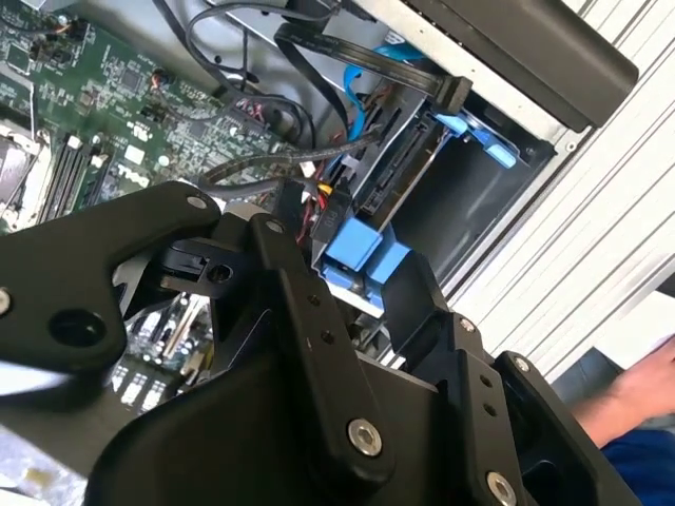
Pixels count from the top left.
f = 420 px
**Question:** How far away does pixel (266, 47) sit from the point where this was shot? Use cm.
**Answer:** roughly 31.5 centimeters

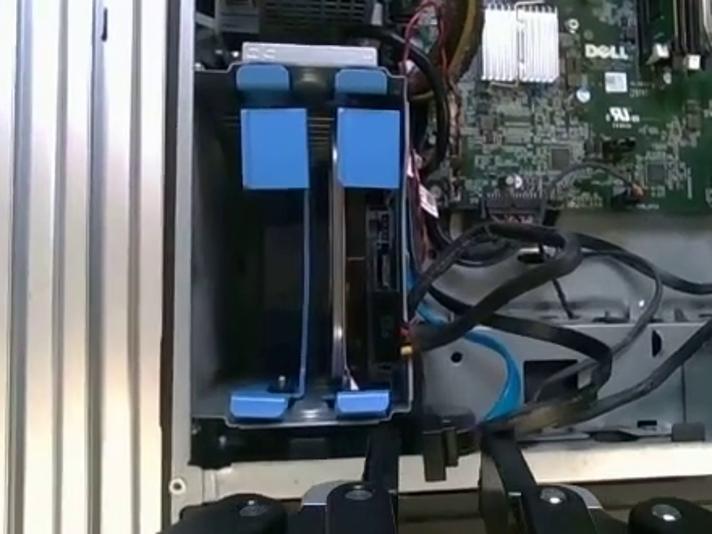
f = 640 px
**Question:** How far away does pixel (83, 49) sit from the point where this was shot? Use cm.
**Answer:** roughly 36.2 centimeters

